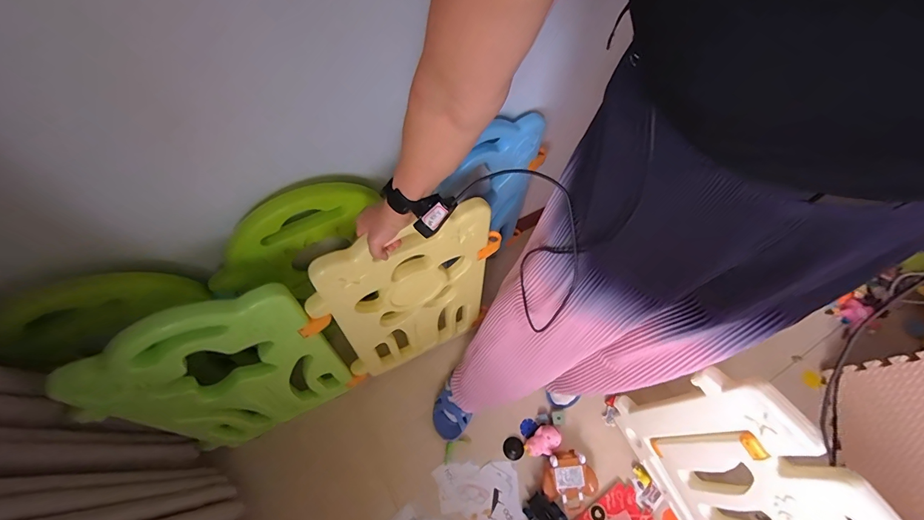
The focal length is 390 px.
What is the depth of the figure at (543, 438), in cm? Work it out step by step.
Opposite edges: (525, 442), (562, 441)
Real size ≈ 9.7 cm
Size in pixels = √((562 - 525)² + (442 - 441)²) = 37 px
Depth = focal length · real size / size in pixels = 390 · 9.7 / 37 = 102.2 cm
